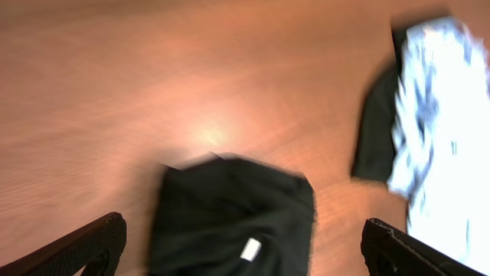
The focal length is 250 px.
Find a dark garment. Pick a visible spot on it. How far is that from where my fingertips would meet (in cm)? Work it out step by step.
Where the fingertips would meet: pixel (243, 226), depth ≈ 9.5 cm
Dark garment: pixel (232, 200), depth ≈ 33.8 cm
Forward = object depth − fingertip depth = 33.8 − 9.5 = 24.3 cm
Right of the fingertips ≈ -1.8 cm
Down from the fingertips ≈ 5.0 cm
Distance = √(forward² + right² + down²) = √(24.3² + (-1.8)² + 5.0²) = 24.9 cm
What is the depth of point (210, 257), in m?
0.31
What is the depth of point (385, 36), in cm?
52.1
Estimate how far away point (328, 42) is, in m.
0.48
